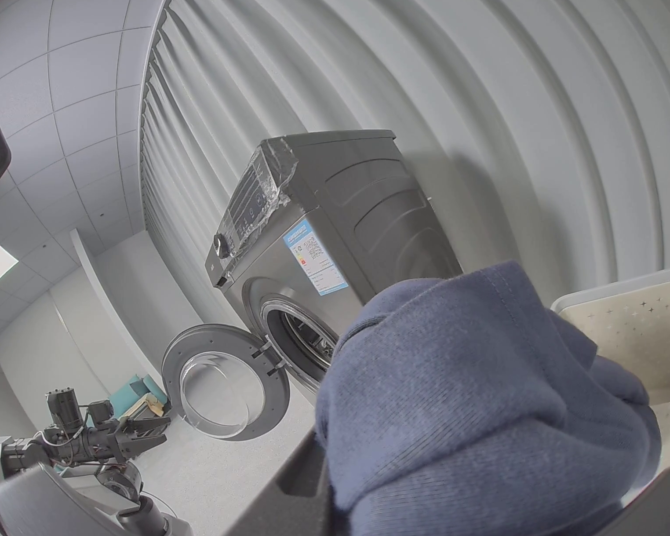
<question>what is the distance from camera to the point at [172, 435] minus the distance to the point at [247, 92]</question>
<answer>32.3 inches.</answer>
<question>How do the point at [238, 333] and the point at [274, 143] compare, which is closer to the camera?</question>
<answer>The nearer one is the point at [274, 143].</answer>
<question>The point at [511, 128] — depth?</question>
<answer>Close to 19.5 inches.</answer>
